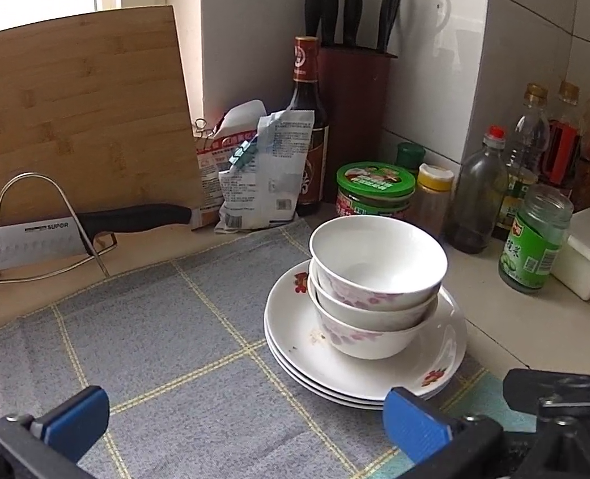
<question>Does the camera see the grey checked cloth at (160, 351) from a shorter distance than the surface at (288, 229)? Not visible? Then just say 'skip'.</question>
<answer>yes</answer>
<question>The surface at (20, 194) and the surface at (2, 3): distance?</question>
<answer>about 35.4 cm</answer>
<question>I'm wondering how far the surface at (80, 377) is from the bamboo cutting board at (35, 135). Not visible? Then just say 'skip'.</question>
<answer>about 25.2 cm</answer>
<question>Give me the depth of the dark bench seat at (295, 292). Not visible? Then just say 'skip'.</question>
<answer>skip</answer>
